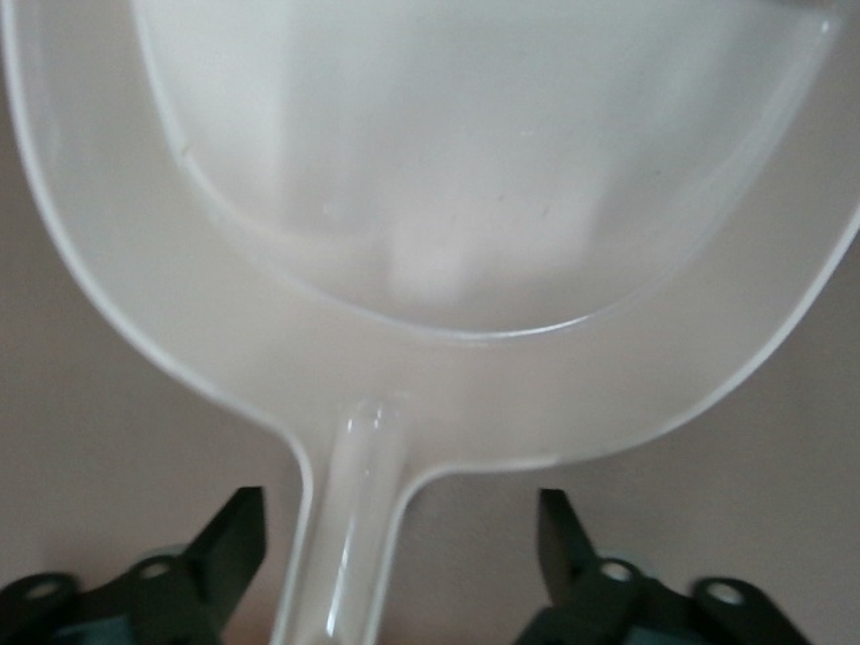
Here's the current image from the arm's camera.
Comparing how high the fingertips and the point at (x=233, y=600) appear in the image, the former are higher.
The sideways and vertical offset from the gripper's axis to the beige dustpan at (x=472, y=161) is 23 mm to the right and 116 mm up.
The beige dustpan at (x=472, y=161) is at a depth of 171 mm.
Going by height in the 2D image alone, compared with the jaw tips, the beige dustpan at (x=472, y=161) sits higher.
